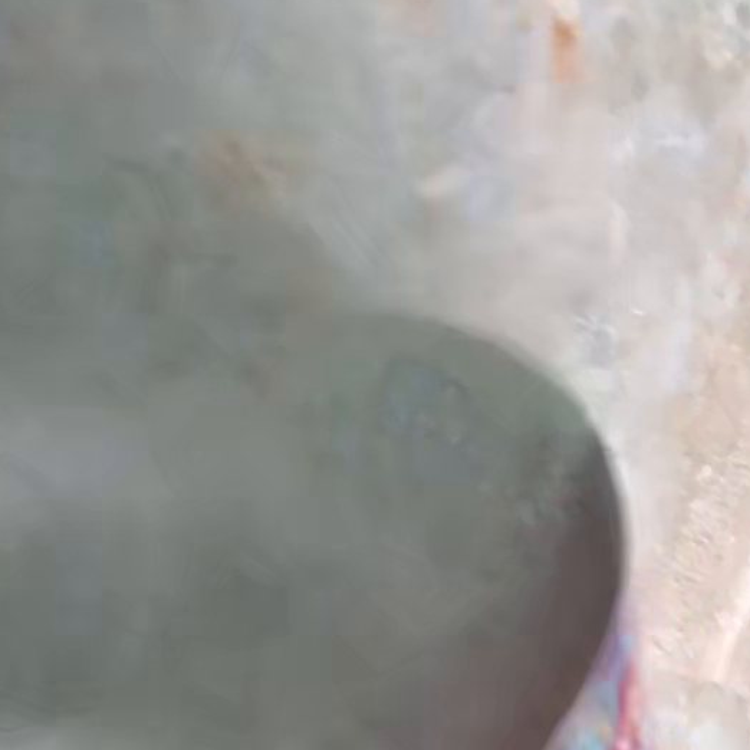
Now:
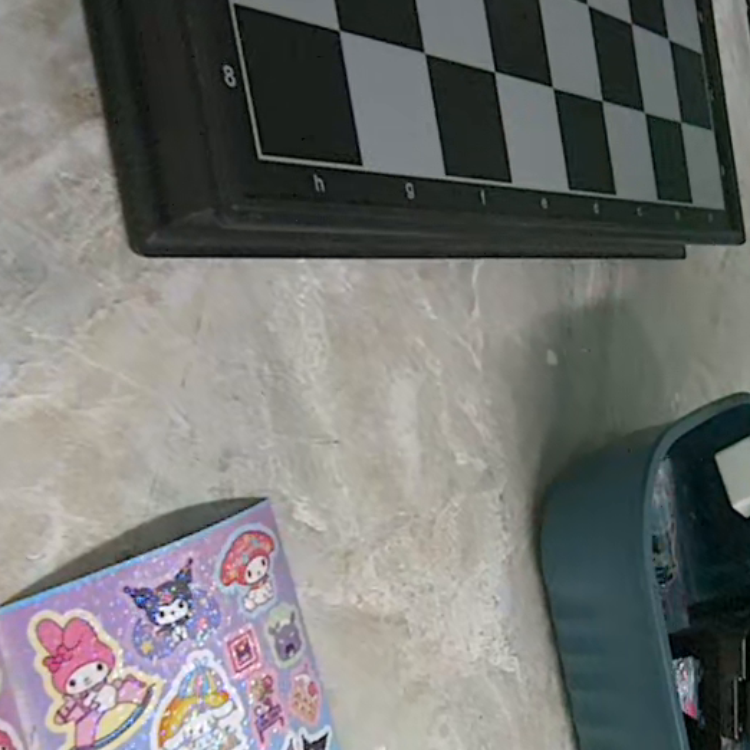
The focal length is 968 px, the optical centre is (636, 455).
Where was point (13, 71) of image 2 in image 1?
out of view
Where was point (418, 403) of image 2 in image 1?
out of view
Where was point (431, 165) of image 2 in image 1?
out of view
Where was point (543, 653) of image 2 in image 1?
out of view
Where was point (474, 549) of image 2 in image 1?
out of view
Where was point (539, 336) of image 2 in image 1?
out of view
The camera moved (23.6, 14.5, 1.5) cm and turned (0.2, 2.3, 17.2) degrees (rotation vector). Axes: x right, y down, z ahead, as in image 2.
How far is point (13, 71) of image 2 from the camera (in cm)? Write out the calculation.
Same point in image 1: out of view, so can't triangulate
Depth ≈ 26.0 cm
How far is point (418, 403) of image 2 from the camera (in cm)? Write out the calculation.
Same point in image 1: out of view, so can't triangulate
Depth ≈ 38.0 cm
